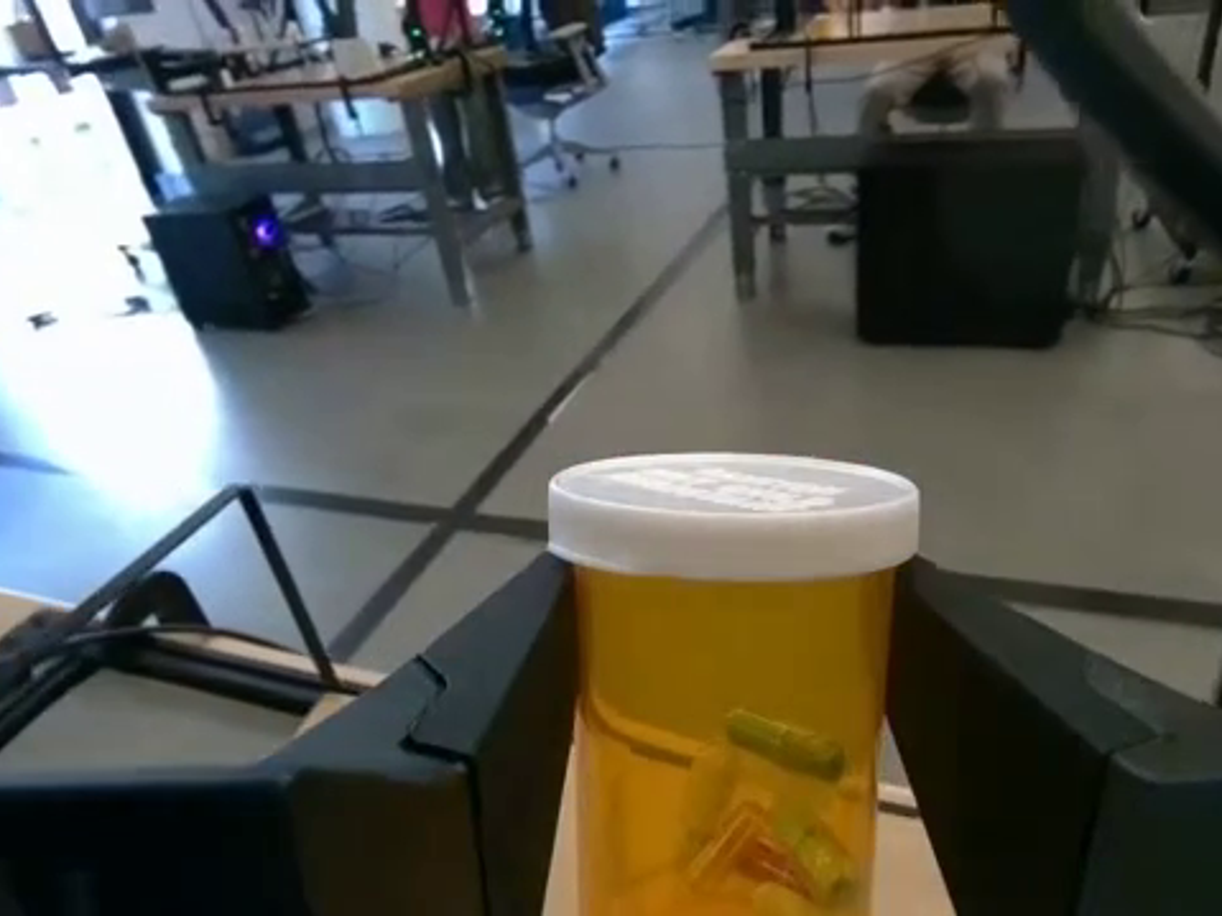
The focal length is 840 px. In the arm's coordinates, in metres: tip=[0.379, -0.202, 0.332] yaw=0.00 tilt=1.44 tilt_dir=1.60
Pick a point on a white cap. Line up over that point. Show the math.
White cap: pixel (684, 514)
Where the gripper would land: (746, 597)
Gap right in the image ≈ -0.004 m
Gap up in the image ≈ -0.015 m (measured in the arm's xy plane; from this camera angle, the point appears above the landing spot)
Image right, in the arm's axes = (cos(yaw), sin(yaw)) = (cos(0.00), sin(0.00)) = (1.000, 0.000)
Image up, in the arm's axes = (-sin(yaw), cos(yaw)) = (0.000, 1.000)
Move = gap right × image right + gap up × image up = -0.004 × (1.000, 0.000) + (-0.015) × (0.000, 1.000) = (-0.004, -0.015) m
New position = tip + move = (0.379, -0.202) + (-0.004, -0.015) = (0.375, -0.217) m
Length of the move = √((-0.004)² + (-0.015)²) = 0.016 m
Lined up to begin with (within 0.02 m)? 0.016 < 0.02, so yes
